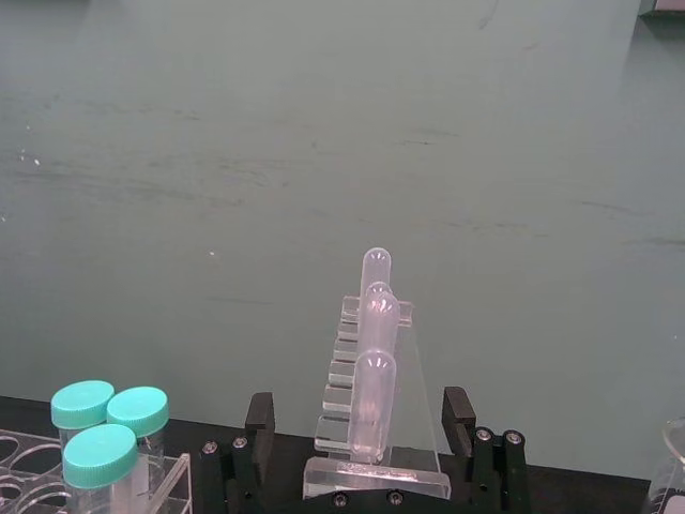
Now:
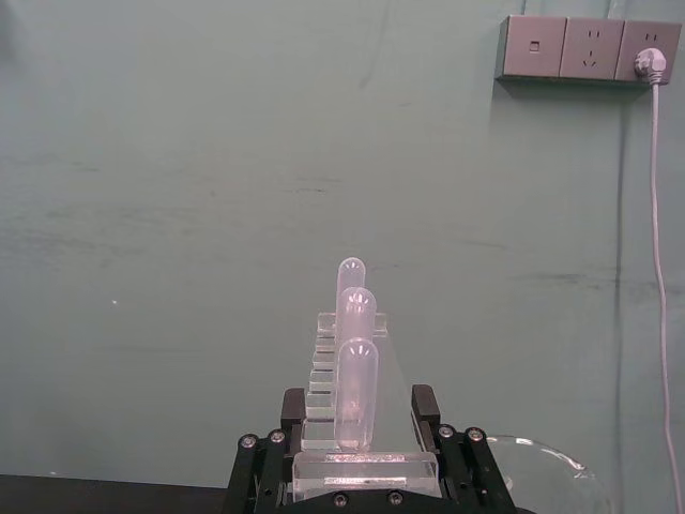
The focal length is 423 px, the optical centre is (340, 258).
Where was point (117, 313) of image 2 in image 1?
[213, 264]
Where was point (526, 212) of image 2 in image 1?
[654, 173]
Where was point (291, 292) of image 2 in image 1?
[390, 250]
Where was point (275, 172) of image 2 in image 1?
[382, 124]
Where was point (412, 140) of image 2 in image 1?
[534, 90]
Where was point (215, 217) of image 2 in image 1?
[316, 170]
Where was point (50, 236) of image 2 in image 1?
[151, 185]
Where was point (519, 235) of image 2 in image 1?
[644, 197]
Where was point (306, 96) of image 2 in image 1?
[420, 40]
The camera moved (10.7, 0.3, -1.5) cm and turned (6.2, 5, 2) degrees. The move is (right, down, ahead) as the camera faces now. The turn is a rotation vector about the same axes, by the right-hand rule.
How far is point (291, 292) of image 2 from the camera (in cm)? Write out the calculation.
Match in image 1: (390, 250)
Lens distortion: small
With the camera's turn undone = (390, 250) rotated by (-6.2, -5, -2) degrees = (353, 295)
Disparity in x = 353 - 291 = 62 px
Pixels from centre = 353 - 340 = 13 px
Depth = (focal length * move right - pixels from centre * move ahead) / disparity = (423 * 10.7 - 13 * (-1.5)) / 62 = (4526.1 - (-19.5)) / 62 = 4545.6 / 62 = 73.3 cm
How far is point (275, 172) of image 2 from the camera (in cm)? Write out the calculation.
Match in image 1: (382, 124)
Lens distortion: small
With the camera's turn undone = (382, 124) rotated by (-6.2, -5, -2) degrees = (341, 173)
Disparity in x = 341 - 275 = 66 px
Pixels from centre = 341 - 340 = 1 px
Depth = (focal length * move right - pixels from centre * move ahead) / disparity = (423 * 10.7 - 1 * (-1.5)) / 66 = (4526.1 - (-1.5)) / 66 = 4527.6 / 66 = 68.6 cm
